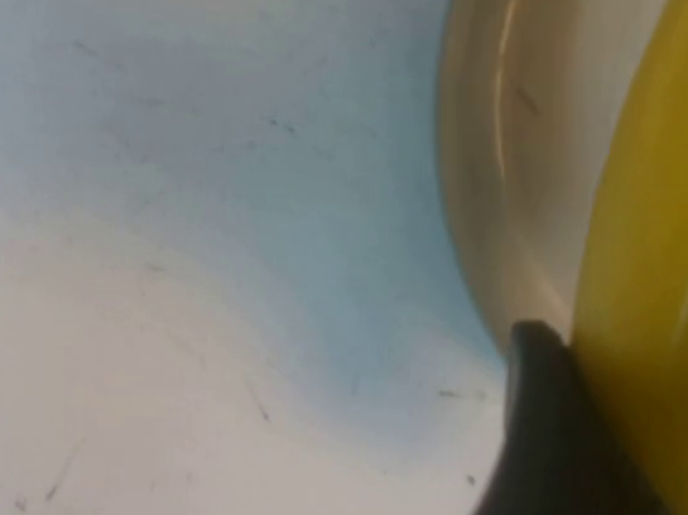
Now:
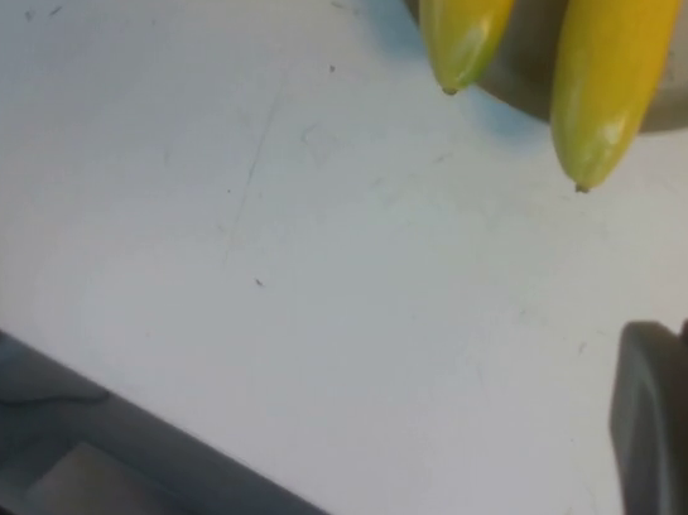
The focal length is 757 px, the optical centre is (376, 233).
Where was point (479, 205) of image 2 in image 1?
out of view
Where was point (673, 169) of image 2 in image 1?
out of view
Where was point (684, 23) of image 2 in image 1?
out of view
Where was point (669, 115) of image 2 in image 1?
out of view
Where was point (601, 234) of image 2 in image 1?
out of view
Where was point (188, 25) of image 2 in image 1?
[289, 456]
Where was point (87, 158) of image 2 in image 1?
out of view
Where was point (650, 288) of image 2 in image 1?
out of view
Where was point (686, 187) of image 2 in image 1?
out of view
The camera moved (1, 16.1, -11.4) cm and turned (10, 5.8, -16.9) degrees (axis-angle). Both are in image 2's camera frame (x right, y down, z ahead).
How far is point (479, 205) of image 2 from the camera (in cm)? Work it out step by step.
Same point in image 1: out of view, so can't triangulate
Depth: about 31.8 cm
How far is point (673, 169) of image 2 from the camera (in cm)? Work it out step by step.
Same point in image 1: out of view, so can't triangulate
Depth: about 30.3 cm
